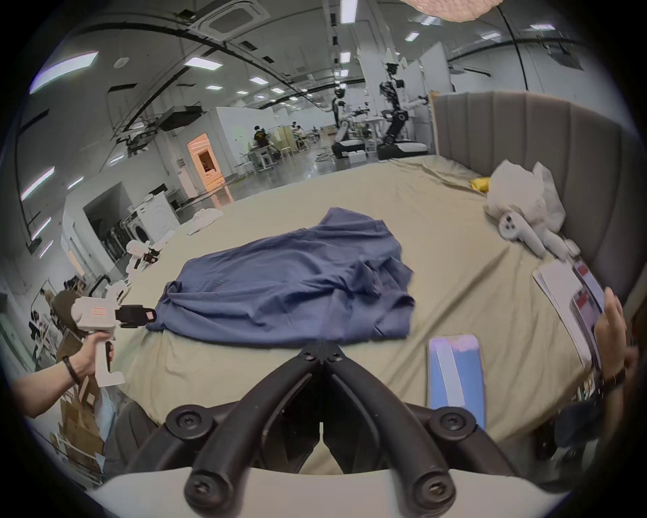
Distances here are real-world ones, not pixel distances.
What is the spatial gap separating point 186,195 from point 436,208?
8198 mm

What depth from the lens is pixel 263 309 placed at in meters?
0.32

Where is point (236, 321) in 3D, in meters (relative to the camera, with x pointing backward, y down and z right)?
(-0.326, 0.118, -0.166)

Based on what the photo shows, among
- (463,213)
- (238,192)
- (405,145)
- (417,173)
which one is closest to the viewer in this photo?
(463,213)

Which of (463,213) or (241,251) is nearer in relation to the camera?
(463,213)

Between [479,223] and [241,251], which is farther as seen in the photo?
[241,251]

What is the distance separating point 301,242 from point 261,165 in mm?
6283

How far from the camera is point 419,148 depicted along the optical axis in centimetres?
206.4

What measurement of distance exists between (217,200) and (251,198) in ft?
13.53

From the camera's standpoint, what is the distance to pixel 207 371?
25.1 cm

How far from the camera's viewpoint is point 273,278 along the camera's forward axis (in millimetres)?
398

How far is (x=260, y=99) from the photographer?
525.4 centimetres

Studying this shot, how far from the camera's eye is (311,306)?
30.6 centimetres

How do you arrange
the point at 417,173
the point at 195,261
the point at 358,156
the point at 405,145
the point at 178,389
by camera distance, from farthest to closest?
the point at 358,156
the point at 405,145
the point at 417,173
the point at 195,261
the point at 178,389

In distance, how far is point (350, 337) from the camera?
9.82 inches

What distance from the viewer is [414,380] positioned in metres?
0.18

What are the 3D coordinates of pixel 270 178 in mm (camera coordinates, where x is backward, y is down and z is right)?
(-4186, -1911, -1272)

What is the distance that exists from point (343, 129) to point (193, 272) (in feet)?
13.41

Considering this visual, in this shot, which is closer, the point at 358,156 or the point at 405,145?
the point at 405,145

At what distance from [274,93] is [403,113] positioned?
6087 mm

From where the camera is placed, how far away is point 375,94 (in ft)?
12.77

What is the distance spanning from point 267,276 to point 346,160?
12.474ft

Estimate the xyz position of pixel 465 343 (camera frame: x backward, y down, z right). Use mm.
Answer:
(-188, 109, 185)
